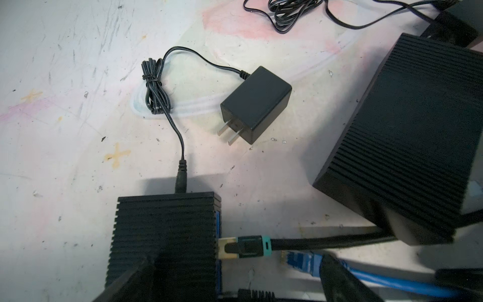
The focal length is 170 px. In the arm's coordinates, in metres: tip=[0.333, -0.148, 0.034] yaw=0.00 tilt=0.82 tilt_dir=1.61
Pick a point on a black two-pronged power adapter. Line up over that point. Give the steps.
Black two-pronged power adapter: pixel (255, 104)
Spot straight below the gripper: (234, 259)
Error right in the picture ≈ 0.018 m
Error up in the picture ≈ 0.101 m
Picture right, in the arm's axes = (cos(yaw), sin(yaw)) = (cos(0.00), sin(0.00)) = (1.000, 0.000)
Picture up, in the arm's axes = (-sin(yaw), cos(yaw)) = (0.000, 1.000)
Move = error right · picture right + error up · picture up = 0.018 · (1.000, 0.000) + 0.101 · (0.000, 1.000) = (0.018, 0.101) m
Goal = tip + move = (0.333, -0.148) + (0.018, 0.101) = (0.351, -0.047) m
Length of the move = √(0.018² + 0.101²) = 0.103 m
Lined up to begin with (within 0.02 m)? 0.103 ≥ 0.02, so no
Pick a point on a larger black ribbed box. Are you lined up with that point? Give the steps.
Larger black ribbed box: pixel (405, 136)
Spot straight below the gripper: (234, 259)
Error right in the picture ≈ 0.112 m
Error up in the picture ≈ 0.068 m
Picture right, in the arm's axes = (cos(yaw), sin(yaw)) = (cos(0.00), sin(0.00)) = (1.000, 0.000)
Picture up, in the arm's axes = (-sin(yaw), cos(yaw)) = (0.000, 1.000)
Move = error right · picture right + error up · picture up = 0.112 · (1.000, 0.000) + 0.068 · (0.000, 1.000) = (0.112, 0.068) m
Goal = tip + move = (0.333, -0.148) + (0.112, 0.068) = (0.445, -0.080) m
Length of the move = √(0.112² + 0.068²) = 0.131 m
Lined up (within 0.02 m)? 0.131 ≥ 0.02, so no
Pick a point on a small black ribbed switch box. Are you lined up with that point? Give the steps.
Small black ribbed switch box: pixel (164, 235)
Spot straight below the gripper: (234, 259)
Error right in the picture ≈ -0.042 m
Error up in the picture ≈ 0.014 m
Picture right, in the arm's axes = (cos(yaw), sin(yaw)) = (cos(0.00), sin(0.00)) = (1.000, 0.000)
Picture up, in the arm's axes = (-sin(yaw), cos(yaw)) = (0.000, 1.000)
Move = error right · picture right + error up · picture up = -0.042 · (1.000, 0.000) + 0.014 · (0.000, 1.000) = (-0.042, 0.014) m
Goal = tip + move = (0.333, -0.148) + (-0.042, 0.014) = (0.291, -0.134) m
Length of the move = √((-0.042)² + 0.014²) = 0.044 m
Lined up (within 0.02 m)? 0.044 ≥ 0.02, so no
